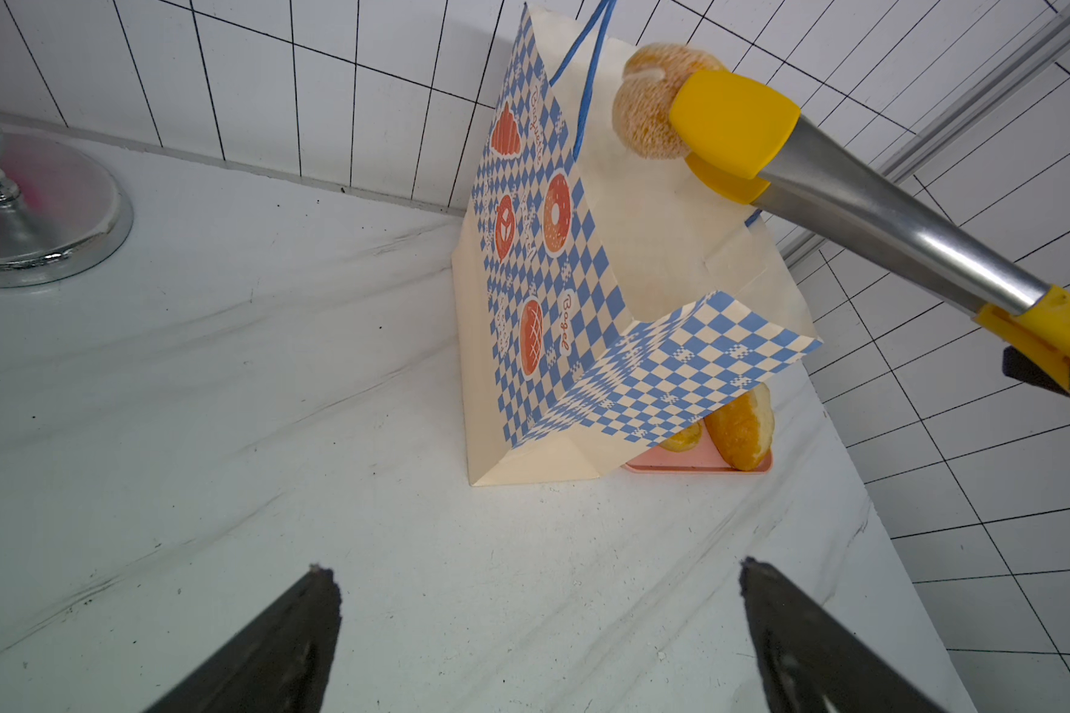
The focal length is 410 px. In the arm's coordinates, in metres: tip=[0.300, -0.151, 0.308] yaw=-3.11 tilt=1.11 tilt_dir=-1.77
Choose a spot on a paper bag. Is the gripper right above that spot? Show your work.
Paper bag: at (558, 300)
Where the gripper would land: (371, 625)
Offset right in the picture ~ 0.050 m
Offset up in the picture ~ 0.147 m
Picture right, in the arm's axes = (cos(yaw), sin(yaw)) = (cos(-3.11), sin(-3.11)) = (-1.000, -0.032)
Picture up, in the arm's axes = (-sin(yaw), cos(yaw)) = (0.032, -1.000)
Move = offset right * picture right + offset up * picture up = 0.050 * (-1.000, -0.032) + 0.147 * (0.032, -1.000) = (-0.045, -0.149) m
Target = tip + move = (0.300, -0.151) + (-0.045, -0.149) = (0.255, -0.300) m
Length of the move = sqrt((-0.045)**2 + (-0.149)**2) = 0.156 m
Lined up (within 0.02 m)? 0.156 >= 0.02, so no
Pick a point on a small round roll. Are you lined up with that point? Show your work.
Small round roll: at (645, 101)
Where the gripper would land: (371, 625)
Offset right in the picture ~ 0.063 m
Offset up in the picture ~ 0.218 m
Picture right, in the arm's axes = (cos(yaw), sin(yaw)) = (cos(-3.11), sin(-3.11)) = (-1.000, -0.032)
Picture up, in the arm's axes = (-sin(yaw), cos(yaw)) = (0.032, -1.000)
Move = offset right * picture right + offset up * picture up = 0.063 * (-1.000, -0.032) + 0.218 * (0.032, -1.000) = (-0.056, -0.220) m
Target = tip + move = (0.300, -0.151) + (-0.056, -0.220) = (0.244, -0.371) m
Length of the move = sqrt((-0.056)**2 + (-0.220)**2) = 0.227 m
Lined up (within 0.02 m)? 0.227 >= 0.02, so no
